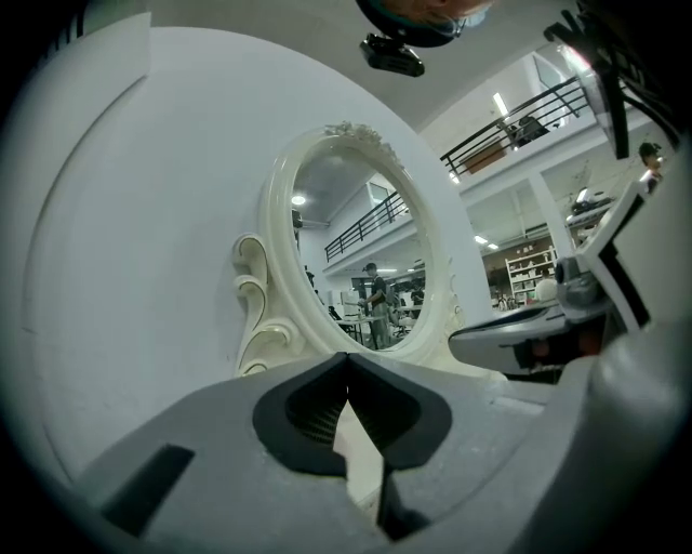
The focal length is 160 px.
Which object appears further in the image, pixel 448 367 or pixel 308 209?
pixel 448 367

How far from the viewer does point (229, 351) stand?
20.4 cm

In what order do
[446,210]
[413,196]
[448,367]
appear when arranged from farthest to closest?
[446,210] → [413,196] → [448,367]

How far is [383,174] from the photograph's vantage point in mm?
524

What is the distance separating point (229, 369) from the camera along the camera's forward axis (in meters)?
0.197

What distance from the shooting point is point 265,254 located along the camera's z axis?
0.219m

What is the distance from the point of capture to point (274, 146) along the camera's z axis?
30.9cm

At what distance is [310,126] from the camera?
1.240 ft

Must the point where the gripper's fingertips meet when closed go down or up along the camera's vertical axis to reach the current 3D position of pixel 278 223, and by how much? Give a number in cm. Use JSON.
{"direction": "up", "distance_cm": 13.4}

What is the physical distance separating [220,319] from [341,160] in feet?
1.619

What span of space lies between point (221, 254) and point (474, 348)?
343mm

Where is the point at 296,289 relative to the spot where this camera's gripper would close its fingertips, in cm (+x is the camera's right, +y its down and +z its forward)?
(-8.0, -3.3, 12.0)

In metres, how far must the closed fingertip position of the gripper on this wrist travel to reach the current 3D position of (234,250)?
0.215

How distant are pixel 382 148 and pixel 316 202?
337 millimetres

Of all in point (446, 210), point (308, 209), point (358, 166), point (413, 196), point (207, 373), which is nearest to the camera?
point (207, 373)

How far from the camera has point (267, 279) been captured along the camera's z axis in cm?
22.0

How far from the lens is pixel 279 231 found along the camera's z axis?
234 millimetres

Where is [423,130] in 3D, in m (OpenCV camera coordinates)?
(2.093, -3.967, 3.335)

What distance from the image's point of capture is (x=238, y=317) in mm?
222

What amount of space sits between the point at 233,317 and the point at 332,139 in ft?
1.550

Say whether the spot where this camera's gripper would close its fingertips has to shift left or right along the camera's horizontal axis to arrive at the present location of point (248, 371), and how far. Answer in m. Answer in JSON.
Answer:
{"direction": "left", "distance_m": 0.138}

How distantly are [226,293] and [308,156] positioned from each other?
331mm

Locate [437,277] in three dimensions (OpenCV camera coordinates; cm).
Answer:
(29.9, 0.7, 49.7)

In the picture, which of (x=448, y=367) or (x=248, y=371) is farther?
(x=448, y=367)

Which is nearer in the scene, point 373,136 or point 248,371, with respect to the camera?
point 248,371

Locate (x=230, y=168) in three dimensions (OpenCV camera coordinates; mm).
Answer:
(-232, -216, 252)

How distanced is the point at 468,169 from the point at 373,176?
3.785m
